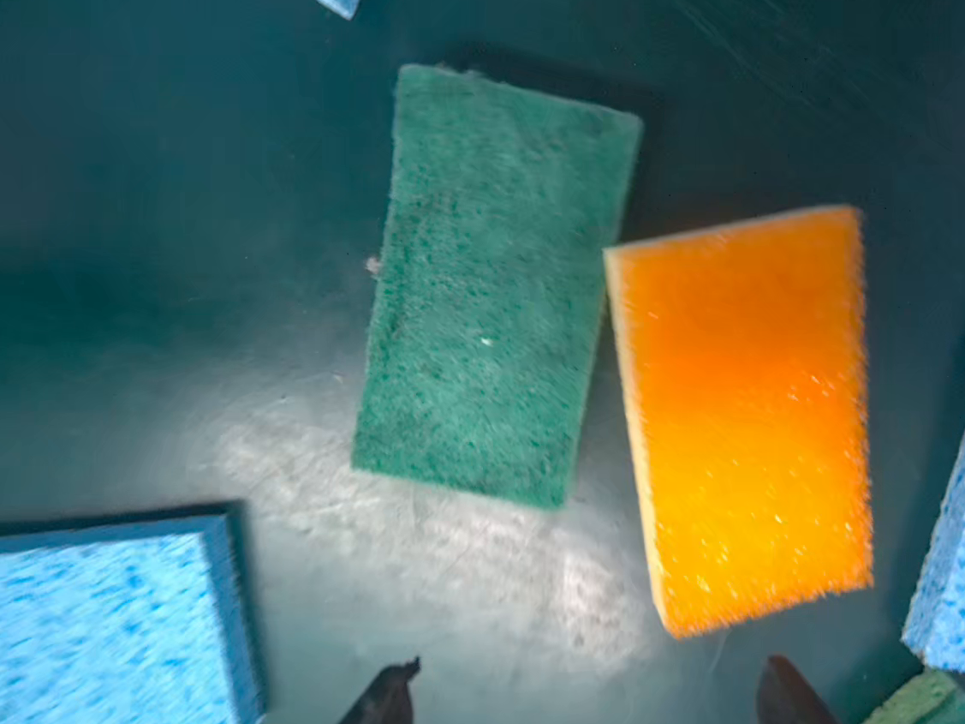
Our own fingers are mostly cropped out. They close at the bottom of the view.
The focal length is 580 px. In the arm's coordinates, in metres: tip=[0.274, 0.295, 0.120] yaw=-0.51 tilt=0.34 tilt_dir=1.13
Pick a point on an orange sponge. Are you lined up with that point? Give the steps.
Orange sponge: pixel (743, 415)
Going straight down, the gripper lands at: (579, 491)
Error right in the image ≈ 0.051 m
Error up in the image ≈ 0.031 m
Image right, in the arm's axes = (cos(yaw), sin(yaw)) = (cos(-0.51), sin(-0.51)) = (0.873, -0.488)
Image up, in the arm's axes = (-sin(yaw), cos(yaw)) = (0.488, 0.873)
Move = error right · image right + error up · image up = 0.051 · (0.873, -0.488) + 0.031 · (0.488, 0.873) = (0.060, 0.002) m
Goal = tip + move = (0.274, 0.295) + (0.060, 0.002) = (0.334, 0.297) m
Distance to move = √(0.060² + 0.002²) = 0.060 m
Lined up (within 0.02 m)? 0.060 ≥ 0.02, so no
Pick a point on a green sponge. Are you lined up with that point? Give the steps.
Green sponge: pixel (495, 290)
Going straight down, the gripper lands at: (579, 491)
Error right in the image ≈ -0.025 m
Error up in the image ≈ 0.066 m
Image right, in the arm's axes = (cos(yaw), sin(yaw)) = (cos(-0.51), sin(-0.51)) = (0.873, -0.488)
Image up, in the arm's axes = (-sin(yaw), cos(yaw)) = (0.488, 0.873)
Move = error right · image right + error up · image up = -0.025 · (0.873, -0.488) + 0.066 · (0.488, 0.873) = (0.010, 0.070) m
Goal = tip + move = (0.274, 0.295) + (0.010, 0.070) = (0.284, 0.365) m
Distance to move = √(0.010² + 0.070²) = 0.071 m
Lined up (within 0.02 m)? 0.071 ≥ 0.02, so no
